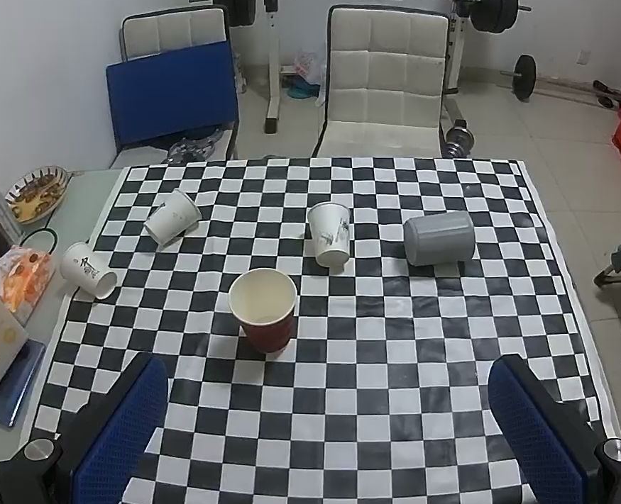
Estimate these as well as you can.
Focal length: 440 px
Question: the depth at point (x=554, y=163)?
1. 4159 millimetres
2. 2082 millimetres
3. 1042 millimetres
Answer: 2.

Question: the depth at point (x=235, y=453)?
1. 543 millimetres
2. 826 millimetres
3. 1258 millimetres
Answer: 1.

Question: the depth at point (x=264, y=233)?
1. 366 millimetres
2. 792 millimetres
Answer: 2.

